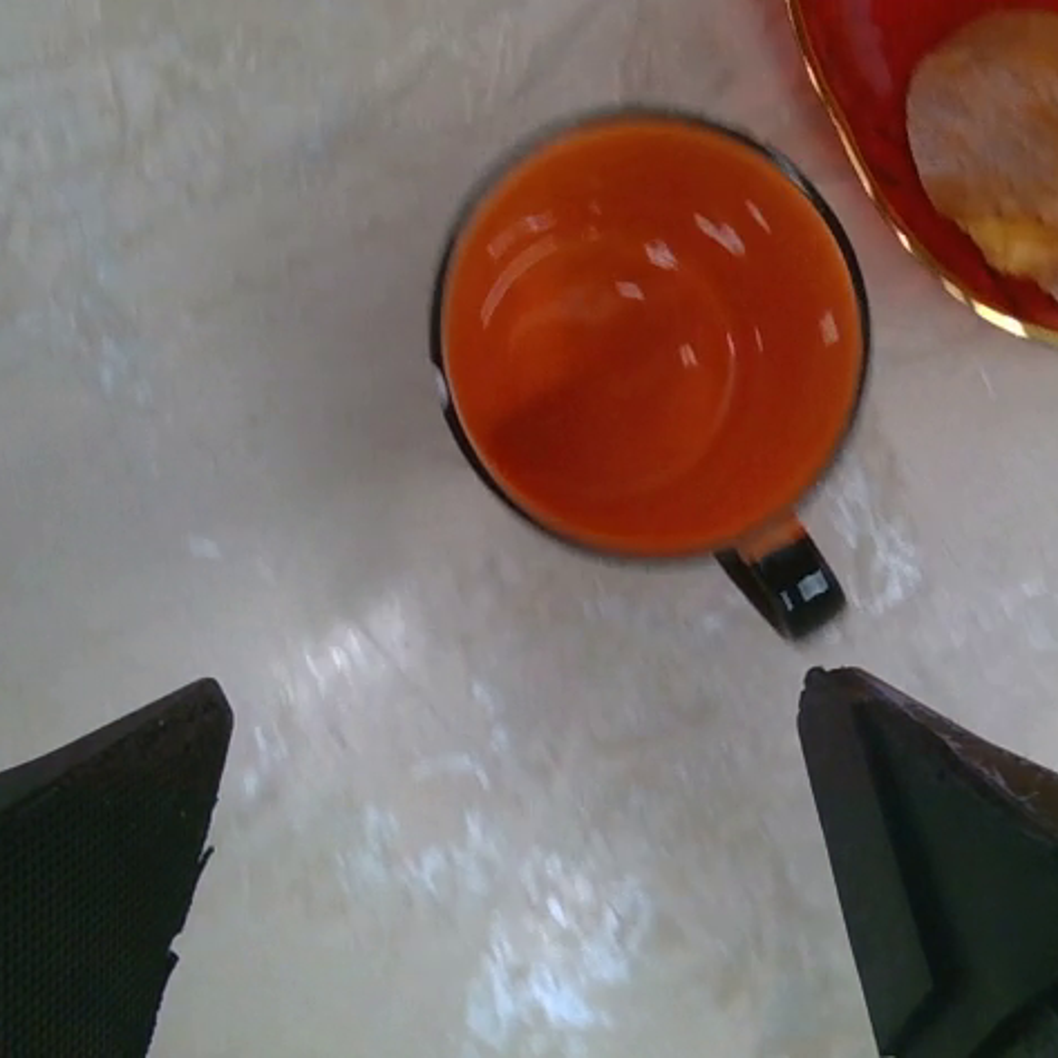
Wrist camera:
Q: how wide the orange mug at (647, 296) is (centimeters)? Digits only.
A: 8.6
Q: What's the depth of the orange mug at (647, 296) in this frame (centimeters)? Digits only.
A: 26.6
